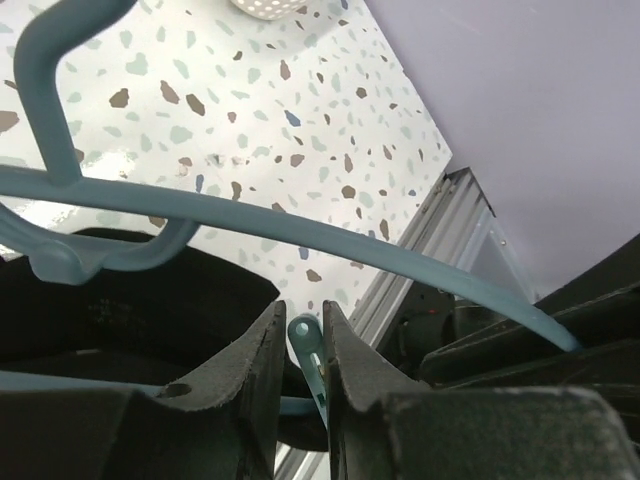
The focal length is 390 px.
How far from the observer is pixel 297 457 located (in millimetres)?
344

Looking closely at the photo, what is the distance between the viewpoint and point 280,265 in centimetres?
36.7

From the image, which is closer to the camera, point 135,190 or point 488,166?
point 135,190

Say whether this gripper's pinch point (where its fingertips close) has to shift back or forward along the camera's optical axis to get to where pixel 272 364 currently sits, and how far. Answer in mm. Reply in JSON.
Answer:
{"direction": "back", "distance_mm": 49}

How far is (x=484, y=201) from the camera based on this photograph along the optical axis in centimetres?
62.7

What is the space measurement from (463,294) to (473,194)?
548mm

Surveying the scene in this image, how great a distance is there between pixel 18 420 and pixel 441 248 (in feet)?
1.75

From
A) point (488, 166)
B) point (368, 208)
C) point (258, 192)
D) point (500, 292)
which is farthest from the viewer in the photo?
point (488, 166)

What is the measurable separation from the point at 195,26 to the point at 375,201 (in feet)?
0.84

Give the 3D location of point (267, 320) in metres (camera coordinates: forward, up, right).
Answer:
(0.121, -0.024, -0.018)

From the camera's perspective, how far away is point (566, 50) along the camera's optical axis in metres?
0.44

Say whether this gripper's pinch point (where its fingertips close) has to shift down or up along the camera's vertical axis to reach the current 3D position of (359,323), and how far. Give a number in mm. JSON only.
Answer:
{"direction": "down", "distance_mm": 62}

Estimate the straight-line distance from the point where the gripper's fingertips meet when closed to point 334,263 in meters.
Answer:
0.26

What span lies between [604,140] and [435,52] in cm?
24.1

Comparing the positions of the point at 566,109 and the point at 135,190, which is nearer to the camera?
the point at 135,190

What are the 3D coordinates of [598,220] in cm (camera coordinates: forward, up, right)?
(55.1, 3.2, 38.9)

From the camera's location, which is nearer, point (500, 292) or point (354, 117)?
point (500, 292)

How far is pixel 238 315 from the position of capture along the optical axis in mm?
325

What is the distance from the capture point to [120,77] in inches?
11.79

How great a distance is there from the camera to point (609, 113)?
459 millimetres

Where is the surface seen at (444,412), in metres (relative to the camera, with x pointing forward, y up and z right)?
(0.033, -0.014, 0.010)

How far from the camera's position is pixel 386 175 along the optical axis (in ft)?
1.60

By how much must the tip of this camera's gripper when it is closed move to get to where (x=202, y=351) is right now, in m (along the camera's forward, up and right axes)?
(0.153, -0.060, -0.088)

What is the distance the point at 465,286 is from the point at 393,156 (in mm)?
419

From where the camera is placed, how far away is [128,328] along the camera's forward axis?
27.3cm

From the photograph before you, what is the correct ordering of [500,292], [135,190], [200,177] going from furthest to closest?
1. [200,177]
2. [500,292]
3. [135,190]

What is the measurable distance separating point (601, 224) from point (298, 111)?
1.511 ft
